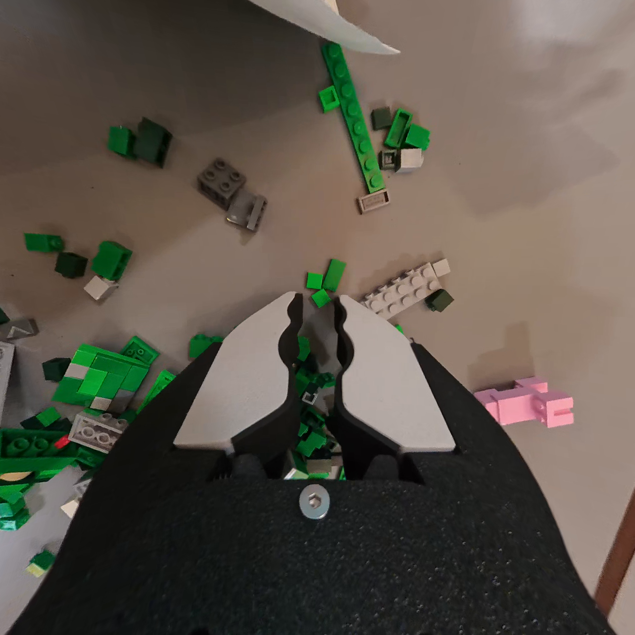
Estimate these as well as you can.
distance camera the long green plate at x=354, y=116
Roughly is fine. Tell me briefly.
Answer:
The long green plate at x=354, y=116 has a depth from the camera of 124 millimeters.
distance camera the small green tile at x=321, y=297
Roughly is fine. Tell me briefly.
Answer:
The small green tile at x=321, y=297 has a depth from the camera of 142 millimeters.
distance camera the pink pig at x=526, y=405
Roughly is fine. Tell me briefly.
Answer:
The pink pig at x=526, y=405 has a depth from the camera of 148 millimeters.
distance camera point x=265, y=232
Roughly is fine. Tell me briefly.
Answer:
Point x=265, y=232 has a depth from the camera of 137 millimeters.
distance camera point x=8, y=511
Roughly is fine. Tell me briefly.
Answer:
Point x=8, y=511 has a depth from the camera of 157 millimeters.
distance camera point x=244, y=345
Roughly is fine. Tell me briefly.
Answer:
Point x=244, y=345 has a depth from the camera of 92 millimeters.
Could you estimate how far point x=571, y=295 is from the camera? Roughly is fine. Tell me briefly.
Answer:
Looking through the camera, point x=571, y=295 is about 151 millimeters away.
